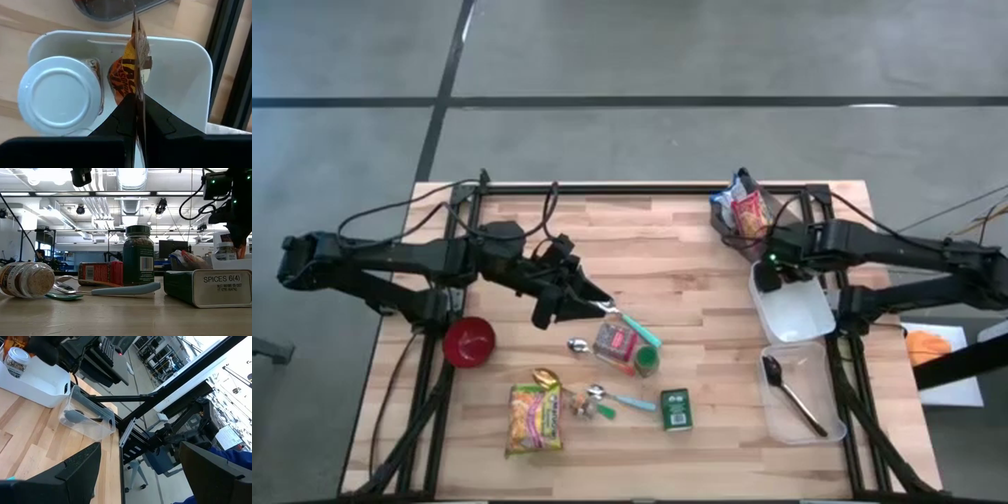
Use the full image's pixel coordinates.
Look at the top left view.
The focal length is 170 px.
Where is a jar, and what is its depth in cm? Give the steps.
Pixel: (59, 95)
Endpoints: (17, 95), (101, 95)
Size in pixels = 101 - 17 = 84 px
True size ≈ 4.2 cm
Distance from the camera = focal length * true size / size in pixels = 170 * 4.2 / 84 = 8.5 cm
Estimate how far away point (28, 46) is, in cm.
18.9
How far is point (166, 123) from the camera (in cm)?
6.8
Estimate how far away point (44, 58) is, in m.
0.121
